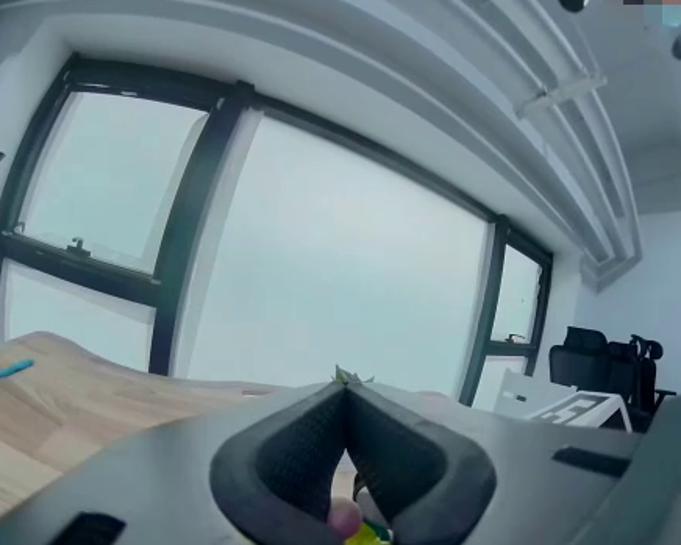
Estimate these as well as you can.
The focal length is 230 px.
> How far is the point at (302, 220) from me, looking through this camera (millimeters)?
approx. 993 mm
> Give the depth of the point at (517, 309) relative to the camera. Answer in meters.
approx. 1.562 m
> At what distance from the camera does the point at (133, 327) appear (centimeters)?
approx. 69.6 cm
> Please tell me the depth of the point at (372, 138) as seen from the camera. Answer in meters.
approx. 1.035 m
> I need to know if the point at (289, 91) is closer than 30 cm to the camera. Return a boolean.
false
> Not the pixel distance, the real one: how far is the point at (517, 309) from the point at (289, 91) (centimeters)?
approx. 202.0 cm
